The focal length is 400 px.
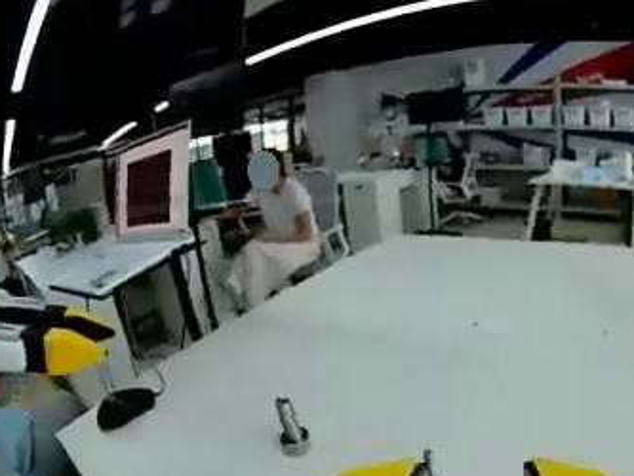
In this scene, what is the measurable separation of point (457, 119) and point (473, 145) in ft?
5.663

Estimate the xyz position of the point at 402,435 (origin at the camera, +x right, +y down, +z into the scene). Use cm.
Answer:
(8.6, 22.2, 41.0)

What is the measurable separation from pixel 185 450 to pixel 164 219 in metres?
0.549

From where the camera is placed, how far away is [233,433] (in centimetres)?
47.2

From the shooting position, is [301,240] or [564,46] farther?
[564,46]

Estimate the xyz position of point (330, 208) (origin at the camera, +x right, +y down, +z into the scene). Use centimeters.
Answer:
(9.4, -21.4, 296.0)

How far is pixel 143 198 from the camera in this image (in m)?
0.933

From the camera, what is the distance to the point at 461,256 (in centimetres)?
105.1

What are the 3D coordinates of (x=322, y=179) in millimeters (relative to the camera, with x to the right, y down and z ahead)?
(32, -439, 3075)

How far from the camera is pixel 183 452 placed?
44.8 cm

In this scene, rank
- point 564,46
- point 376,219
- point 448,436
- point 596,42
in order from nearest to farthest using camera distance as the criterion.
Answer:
1. point 448,436
2. point 376,219
3. point 596,42
4. point 564,46

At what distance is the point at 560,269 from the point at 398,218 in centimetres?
334.8

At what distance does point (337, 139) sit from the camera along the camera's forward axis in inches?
263.38

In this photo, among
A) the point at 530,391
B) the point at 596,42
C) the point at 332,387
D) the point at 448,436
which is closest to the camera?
the point at 448,436

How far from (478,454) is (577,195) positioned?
506.6cm

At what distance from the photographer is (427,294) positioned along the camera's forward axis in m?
0.821

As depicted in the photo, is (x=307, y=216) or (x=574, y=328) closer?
(x=574, y=328)

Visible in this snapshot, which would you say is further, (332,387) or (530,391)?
(332,387)

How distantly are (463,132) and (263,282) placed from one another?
14.864 ft

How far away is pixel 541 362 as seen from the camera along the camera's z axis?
18.94 inches

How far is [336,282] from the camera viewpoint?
38.67 inches

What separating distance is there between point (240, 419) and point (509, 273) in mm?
687

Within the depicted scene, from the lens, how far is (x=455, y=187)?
15.560 ft
